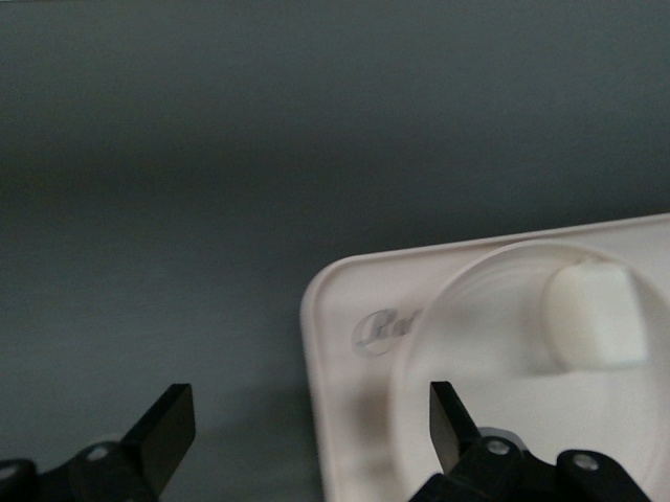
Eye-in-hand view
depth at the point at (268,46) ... 27 cm
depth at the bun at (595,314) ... 23 cm
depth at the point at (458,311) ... 26 cm
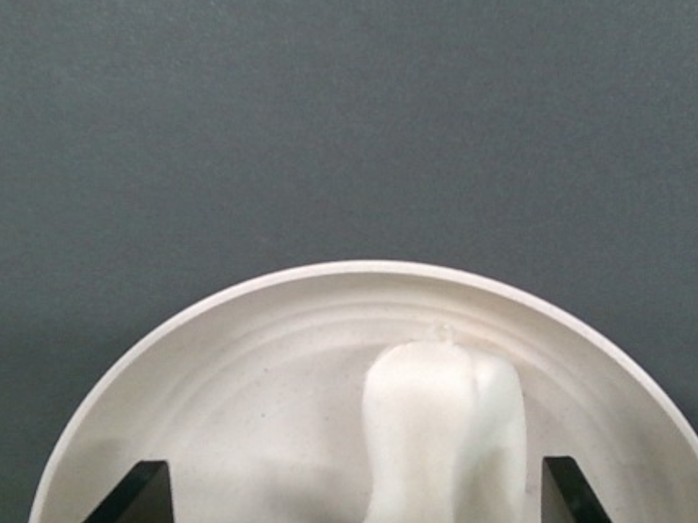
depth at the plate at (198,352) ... 18 cm
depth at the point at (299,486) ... 20 cm
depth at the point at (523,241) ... 18 cm
